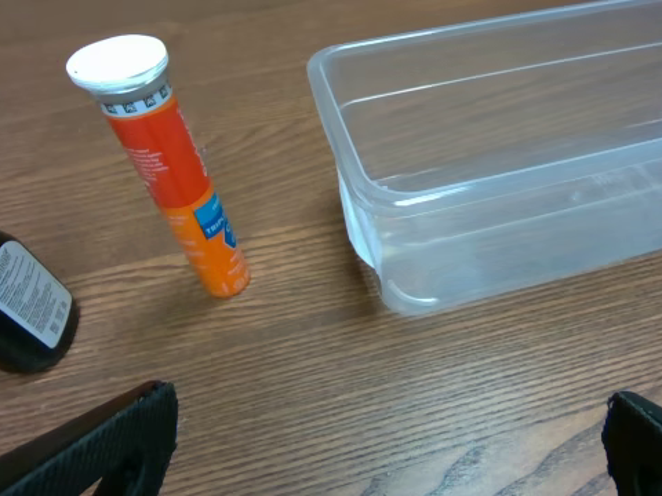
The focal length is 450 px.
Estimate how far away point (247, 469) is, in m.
0.199
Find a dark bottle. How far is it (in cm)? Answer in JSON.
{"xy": [8, 303], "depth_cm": 20.2}
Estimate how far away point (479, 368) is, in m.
0.228
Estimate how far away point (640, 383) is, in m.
0.220
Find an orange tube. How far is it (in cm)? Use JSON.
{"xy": [173, 179], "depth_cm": 19.1}
